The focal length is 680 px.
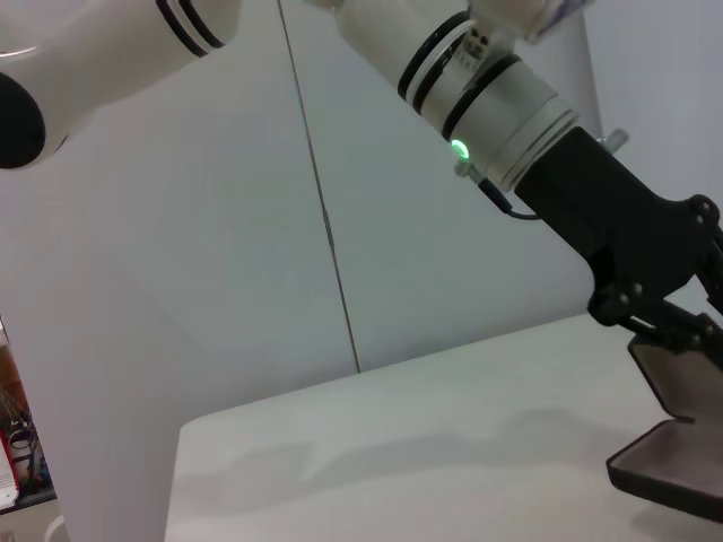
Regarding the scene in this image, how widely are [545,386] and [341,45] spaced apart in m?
0.45

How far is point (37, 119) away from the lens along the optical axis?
40.5 centimetres

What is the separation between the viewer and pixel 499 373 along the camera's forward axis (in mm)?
759

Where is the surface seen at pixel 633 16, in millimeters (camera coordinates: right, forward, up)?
(293, 766, 285)

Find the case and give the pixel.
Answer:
[667, 457]

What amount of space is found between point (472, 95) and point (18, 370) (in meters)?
0.66

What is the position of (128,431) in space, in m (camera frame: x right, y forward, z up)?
(-0.291, 0.834, -0.193)

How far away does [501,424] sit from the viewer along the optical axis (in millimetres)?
619

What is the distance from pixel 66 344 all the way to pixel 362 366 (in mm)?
354

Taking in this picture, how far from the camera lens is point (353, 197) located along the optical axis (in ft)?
2.75

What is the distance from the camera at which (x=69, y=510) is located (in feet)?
2.75

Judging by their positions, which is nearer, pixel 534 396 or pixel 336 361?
pixel 534 396

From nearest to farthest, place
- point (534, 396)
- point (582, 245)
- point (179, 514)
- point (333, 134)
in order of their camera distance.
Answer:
point (582, 245), point (179, 514), point (534, 396), point (333, 134)

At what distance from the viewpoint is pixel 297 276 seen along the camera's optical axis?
844 millimetres

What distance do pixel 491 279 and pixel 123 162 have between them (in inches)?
18.62

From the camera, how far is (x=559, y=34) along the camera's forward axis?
860mm

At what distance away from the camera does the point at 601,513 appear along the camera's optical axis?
446 mm
